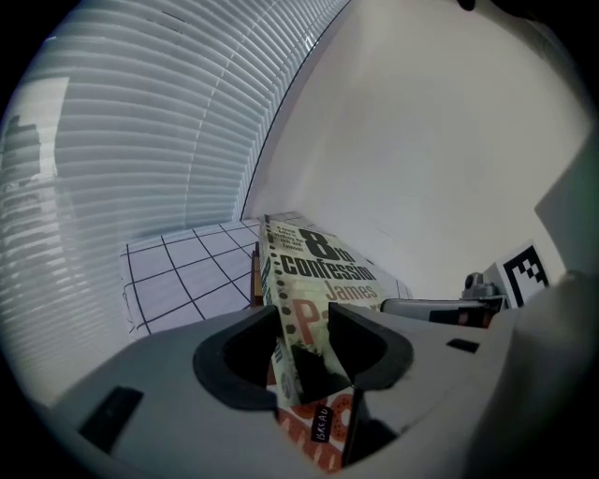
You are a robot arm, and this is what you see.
How far away does the book near [314, 267] sit from the point where this was shot? A rough figure will do. Reply in plain English. Answer: The depth of the book near [314, 267] is 0.14m.
What's the depth to the spot at pixel [226, 226]? A rough figure will do. Reply in plain English. Answer: The distance from the camera to the spot at pixel [226, 226] is 0.32m.
Which one is closer to the lens, the spot at pixel [274, 112] or the spot at pixel [294, 121], in this image? Reply in plain English. Answer: Weighing the spot at pixel [274, 112] against the spot at pixel [294, 121] for camera distance, the nearer is the spot at pixel [274, 112].
Range to the spot at pixel [324, 149]? A rough figure will do. Reply in plain English. Answer: The camera is separated from the spot at pixel [324, 149] by 0.52m.
